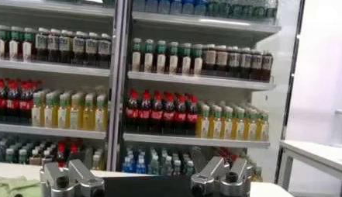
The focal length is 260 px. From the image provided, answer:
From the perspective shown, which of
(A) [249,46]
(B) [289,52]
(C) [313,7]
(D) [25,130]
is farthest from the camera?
(C) [313,7]

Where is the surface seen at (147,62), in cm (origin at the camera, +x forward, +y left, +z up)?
(151.2, 13.9, 20.5)

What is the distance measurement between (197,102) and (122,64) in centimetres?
53.6

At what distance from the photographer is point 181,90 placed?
1.83m

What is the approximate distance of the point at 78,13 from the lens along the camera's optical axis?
4.782 ft

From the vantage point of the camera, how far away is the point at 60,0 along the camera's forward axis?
1.47 meters

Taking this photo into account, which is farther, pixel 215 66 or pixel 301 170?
pixel 301 170

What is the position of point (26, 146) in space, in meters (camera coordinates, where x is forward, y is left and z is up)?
(1.454, 0.874, -0.292)

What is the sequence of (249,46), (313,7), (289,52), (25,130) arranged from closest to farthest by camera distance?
(25,130) < (289,52) < (249,46) < (313,7)

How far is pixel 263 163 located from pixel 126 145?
899mm

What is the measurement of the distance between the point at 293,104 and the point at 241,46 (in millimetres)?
901

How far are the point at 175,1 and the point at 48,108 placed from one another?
0.97 m

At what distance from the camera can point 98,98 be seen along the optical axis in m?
1.46

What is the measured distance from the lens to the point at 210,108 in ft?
5.23

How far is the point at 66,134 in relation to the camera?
4.542 feet

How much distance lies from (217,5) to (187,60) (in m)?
0.38

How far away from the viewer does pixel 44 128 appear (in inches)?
53.69

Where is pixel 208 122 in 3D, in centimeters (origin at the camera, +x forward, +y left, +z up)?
(155.6, -22.0, -14.8)

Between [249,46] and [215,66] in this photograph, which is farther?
[249,46]

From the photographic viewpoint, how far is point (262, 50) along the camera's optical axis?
1.66 metres

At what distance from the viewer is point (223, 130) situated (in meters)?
1.58

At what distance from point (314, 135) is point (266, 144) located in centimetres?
115.2
